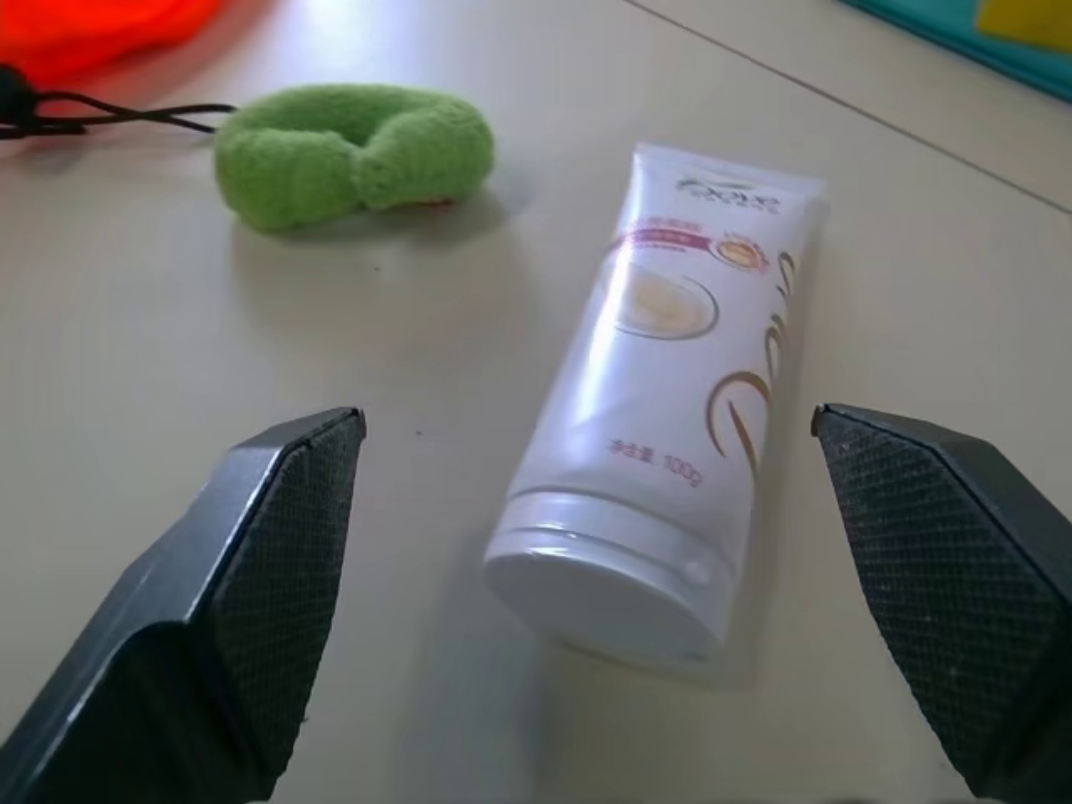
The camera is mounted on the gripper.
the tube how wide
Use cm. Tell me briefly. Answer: Around 4.4 cm across.
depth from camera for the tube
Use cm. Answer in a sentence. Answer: I'd say 10.5 cm.
